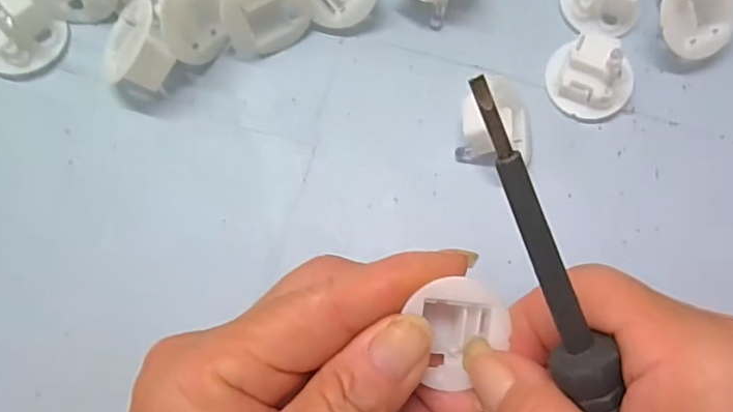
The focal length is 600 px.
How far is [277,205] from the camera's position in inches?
8.98

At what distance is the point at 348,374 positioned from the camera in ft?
0.508

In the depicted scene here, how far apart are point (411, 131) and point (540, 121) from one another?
1.96 inches

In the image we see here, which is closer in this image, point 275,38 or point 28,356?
point 275,38

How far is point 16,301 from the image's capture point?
1.017ft

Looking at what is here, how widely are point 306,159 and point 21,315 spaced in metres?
0.181

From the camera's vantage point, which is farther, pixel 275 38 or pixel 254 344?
pixel 275 38

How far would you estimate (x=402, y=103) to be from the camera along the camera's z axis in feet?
0.760

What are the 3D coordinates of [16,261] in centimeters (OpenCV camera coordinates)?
(-16.4, 2.8, 30.7)

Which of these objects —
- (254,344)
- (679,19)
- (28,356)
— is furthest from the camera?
(28,356)

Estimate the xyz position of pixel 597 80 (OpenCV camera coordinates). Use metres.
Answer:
(0.086, -0.046, 0.217)

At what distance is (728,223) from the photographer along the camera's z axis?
0.211m

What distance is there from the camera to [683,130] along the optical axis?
0.724 feet

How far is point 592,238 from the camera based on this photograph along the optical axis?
0.703 ft

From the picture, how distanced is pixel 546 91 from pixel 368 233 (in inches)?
3.46

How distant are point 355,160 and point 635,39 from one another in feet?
0.396

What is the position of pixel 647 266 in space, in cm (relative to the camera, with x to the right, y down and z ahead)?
(10.5, 2.2, 21.0)

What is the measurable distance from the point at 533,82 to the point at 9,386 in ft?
0.937

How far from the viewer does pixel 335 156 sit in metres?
0.230

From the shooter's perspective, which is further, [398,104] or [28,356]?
[28,356]

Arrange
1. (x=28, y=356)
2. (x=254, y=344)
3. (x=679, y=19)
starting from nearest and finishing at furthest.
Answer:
(x=254, y=344)
(x=679, y=19)
(x=28, y=356)

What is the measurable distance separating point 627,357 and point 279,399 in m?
0.087

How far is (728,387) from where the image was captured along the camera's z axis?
0.114 meters
